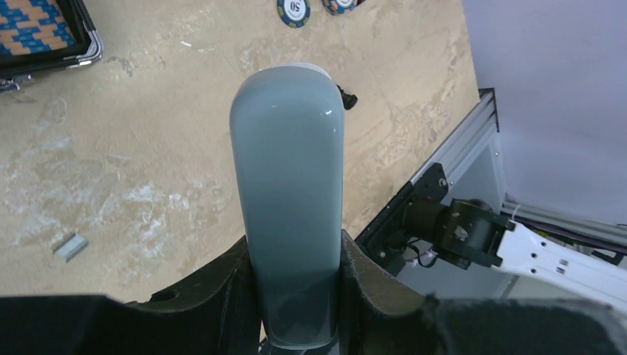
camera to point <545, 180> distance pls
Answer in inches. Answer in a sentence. Point <545, 180> sits 25.4 inches from the camera.
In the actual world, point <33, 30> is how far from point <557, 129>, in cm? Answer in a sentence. The estimated distance from point <557, 129> to point <33, 30> is 70.4 centimetres.
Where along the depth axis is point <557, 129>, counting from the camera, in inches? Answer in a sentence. The distance from the camera to point <557, 129> is 22.1 inches.
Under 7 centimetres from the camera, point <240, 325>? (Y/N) N.
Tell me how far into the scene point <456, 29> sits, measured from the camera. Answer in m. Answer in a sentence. Point <456, 29> has a depth from the camera of 0.512 metres.
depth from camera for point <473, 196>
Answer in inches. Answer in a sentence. The camera is separated from point <473, 196> by 25.6 inches.
